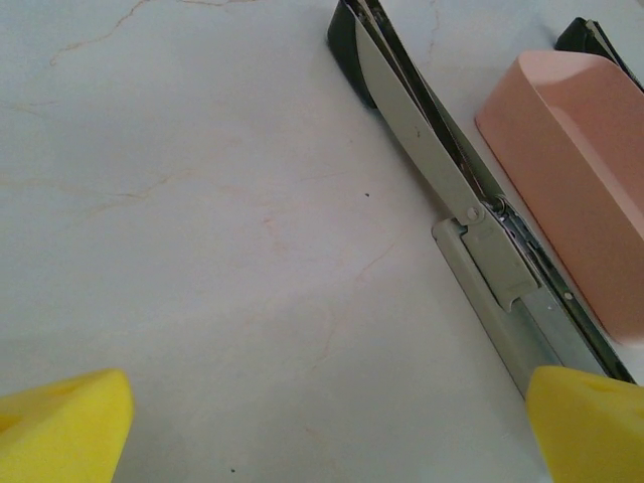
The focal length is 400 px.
Prompt: Calculate the tool-frame translation, excluding approach, that aligns the gripper with the shallow pink tray at pixel (x=564, y=151). Answer in a sentence.
Response: Adjust 124 mm right and 25 mm up.

Prompt: If the end effector should aim straight at the stapler at pixel (x=423, y=151), what in-plane move is needed? Tell me briefly.
Response: Roughly 46 mm right and 28 mm up.

Prompt: Still short of the shallow pink tray at pixel (x=564, y=151) after the jaws advance 330 mm straight ahead?
Response: No

